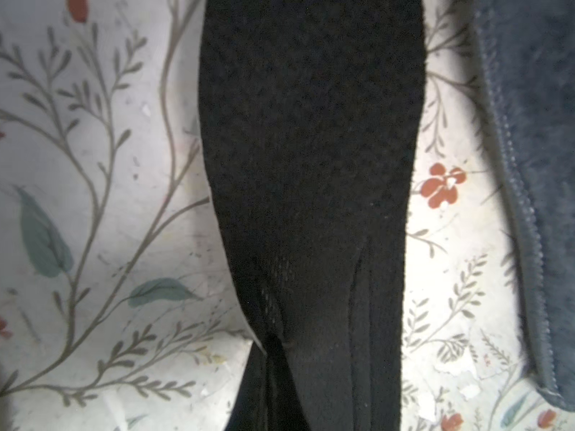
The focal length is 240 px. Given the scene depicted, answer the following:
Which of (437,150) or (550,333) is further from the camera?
(550,333)

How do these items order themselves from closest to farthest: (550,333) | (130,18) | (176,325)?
(130,18) → (176,325) → (550,333)

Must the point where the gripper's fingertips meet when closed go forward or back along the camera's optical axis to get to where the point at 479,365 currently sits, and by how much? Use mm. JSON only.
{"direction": "forward", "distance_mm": 34}

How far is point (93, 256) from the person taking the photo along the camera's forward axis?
83 mm

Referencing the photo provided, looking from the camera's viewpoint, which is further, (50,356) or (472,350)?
(472,350)

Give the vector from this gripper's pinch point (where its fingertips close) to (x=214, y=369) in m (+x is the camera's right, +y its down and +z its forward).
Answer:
(-0.022, 0.011, 0.006)

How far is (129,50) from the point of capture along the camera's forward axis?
2.91 inches

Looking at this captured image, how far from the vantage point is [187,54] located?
77 mm

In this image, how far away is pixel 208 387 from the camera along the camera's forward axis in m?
0.10

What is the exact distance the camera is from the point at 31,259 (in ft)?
0.26

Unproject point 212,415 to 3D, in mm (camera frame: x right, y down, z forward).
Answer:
(-34, 83, 105)

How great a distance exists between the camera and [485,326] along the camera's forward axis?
4.88 inches

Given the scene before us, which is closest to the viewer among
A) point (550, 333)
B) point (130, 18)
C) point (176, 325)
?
point (130, 18)

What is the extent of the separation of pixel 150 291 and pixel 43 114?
67mm

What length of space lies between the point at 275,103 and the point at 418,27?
1.90 inches

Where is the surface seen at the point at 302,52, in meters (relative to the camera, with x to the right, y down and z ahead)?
(0.004, -0.045, 0.071)

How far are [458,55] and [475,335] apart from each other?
0.12 meters

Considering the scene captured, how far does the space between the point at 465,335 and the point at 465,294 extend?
2.0 cm

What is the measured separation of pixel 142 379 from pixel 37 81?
0.357 ft

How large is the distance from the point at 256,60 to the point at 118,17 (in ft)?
0.15

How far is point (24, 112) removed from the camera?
71 millimetres

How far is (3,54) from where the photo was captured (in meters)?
0.07

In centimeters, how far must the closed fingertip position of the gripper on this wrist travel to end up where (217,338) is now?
2.1

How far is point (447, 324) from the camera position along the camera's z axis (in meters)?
0.12

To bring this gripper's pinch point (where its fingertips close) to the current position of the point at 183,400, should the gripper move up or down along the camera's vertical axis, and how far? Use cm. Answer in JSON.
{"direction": "down", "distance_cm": 2.4}

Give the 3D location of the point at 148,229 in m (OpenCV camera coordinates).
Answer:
(-0.052, 0.005, 0.085)

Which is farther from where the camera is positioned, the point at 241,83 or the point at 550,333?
the point at 550,333
